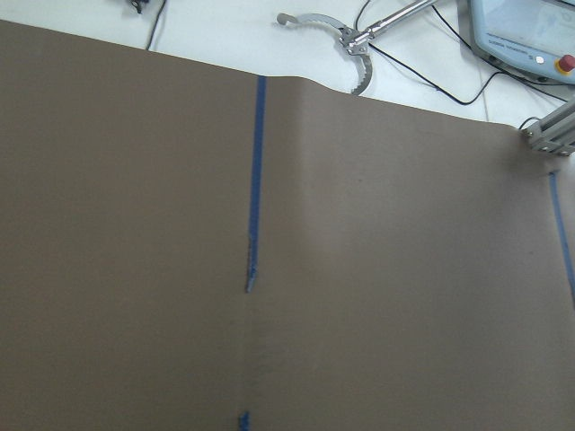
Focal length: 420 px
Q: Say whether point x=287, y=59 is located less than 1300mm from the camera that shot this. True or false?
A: True.
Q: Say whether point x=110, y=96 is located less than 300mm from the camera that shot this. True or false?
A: False.
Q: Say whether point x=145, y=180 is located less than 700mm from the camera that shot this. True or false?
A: True.
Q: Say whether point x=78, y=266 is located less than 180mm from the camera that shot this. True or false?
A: False.
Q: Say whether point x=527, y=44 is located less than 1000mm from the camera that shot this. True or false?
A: True.
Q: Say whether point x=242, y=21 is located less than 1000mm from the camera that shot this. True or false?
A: True.
